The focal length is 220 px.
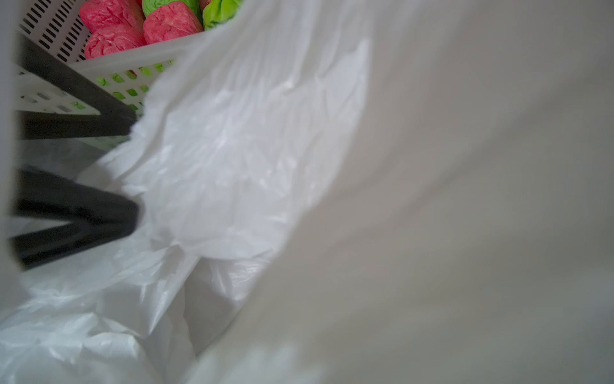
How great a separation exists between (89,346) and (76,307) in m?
0.017

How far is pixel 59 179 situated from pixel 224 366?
7.2 cm

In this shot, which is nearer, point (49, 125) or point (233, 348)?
point (233, 348)

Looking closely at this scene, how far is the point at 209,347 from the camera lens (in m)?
0.145

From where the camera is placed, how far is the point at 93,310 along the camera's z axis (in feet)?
0.318

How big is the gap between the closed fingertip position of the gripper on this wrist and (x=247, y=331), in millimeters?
29

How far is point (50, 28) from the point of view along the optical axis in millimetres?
225

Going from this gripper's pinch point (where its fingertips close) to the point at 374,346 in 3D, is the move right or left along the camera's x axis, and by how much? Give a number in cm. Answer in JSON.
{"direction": "right", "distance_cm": 2.3}

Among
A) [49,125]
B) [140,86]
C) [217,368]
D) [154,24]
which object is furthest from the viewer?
[154,24]

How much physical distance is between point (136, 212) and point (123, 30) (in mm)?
267

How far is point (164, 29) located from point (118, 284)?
249 millimetres

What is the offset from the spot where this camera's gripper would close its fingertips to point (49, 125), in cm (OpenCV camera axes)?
(-12.7, -8.1, 1.1)

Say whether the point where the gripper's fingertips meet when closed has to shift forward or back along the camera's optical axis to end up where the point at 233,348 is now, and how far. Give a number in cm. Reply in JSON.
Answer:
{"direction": "back", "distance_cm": 2.8}

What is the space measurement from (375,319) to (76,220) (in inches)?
6.47

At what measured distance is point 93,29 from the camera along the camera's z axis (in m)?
0.255

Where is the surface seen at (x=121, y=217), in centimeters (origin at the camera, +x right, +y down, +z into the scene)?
(-6.8, 0.9, 8.0)

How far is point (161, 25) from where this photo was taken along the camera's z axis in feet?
0.761

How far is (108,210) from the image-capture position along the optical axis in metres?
0.075

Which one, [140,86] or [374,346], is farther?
[140,86]

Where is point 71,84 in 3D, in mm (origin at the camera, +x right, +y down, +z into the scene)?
(-111, -47, 102)

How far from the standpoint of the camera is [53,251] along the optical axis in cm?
7.1

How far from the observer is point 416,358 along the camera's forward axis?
0.139 metres

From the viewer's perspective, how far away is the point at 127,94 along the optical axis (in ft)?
0.481

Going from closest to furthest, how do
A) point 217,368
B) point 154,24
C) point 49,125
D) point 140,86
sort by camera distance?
1. point 217,368
2. point 49,125
3. point 140,86
4. point 154,24

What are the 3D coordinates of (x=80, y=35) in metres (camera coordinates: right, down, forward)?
(-0.269, -0.173, 0.256)

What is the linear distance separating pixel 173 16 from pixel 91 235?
10.44 inches

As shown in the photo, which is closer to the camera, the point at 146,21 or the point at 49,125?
the point at 49,125
